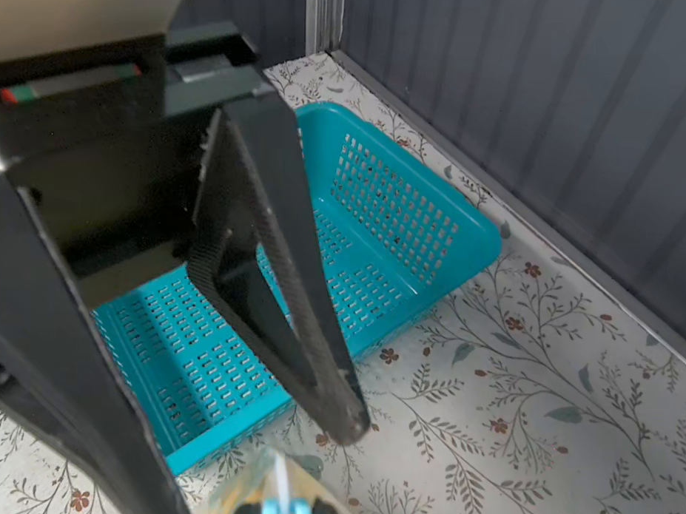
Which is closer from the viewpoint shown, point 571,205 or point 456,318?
point 456,318

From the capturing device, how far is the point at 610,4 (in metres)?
0.488

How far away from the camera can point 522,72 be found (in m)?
0.595

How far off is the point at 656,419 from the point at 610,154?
0.243 m

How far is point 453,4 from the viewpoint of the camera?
2.110 feet

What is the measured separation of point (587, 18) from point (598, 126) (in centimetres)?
10.1

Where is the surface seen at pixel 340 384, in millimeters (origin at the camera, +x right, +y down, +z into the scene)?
(-2, 28, 120)

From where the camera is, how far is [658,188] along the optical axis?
0.515 meters

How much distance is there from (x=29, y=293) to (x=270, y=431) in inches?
14.40

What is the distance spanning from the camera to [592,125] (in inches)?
21.55

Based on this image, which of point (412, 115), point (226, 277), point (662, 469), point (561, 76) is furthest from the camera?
point (412, 115)

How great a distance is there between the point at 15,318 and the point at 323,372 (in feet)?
0.222

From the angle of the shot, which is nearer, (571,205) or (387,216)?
(387,216)

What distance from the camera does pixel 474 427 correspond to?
0.446 meters

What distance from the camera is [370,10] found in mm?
785

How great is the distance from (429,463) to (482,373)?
0.100m

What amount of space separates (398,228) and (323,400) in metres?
0.412

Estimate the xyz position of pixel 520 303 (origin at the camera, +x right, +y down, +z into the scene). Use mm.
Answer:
(177, 44, 534)

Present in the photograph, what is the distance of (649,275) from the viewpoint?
0.555 metres

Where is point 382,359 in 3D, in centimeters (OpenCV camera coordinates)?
(3.3, 9.1, 48.0)

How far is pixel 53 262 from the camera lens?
3.48 inches

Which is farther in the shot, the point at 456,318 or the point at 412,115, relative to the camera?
the point at 412,115

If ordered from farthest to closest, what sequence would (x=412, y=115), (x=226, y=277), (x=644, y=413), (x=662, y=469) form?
(x=412, y=115) → (x=644, y=413) → (x=662, y=469) → (x=226, y=277)
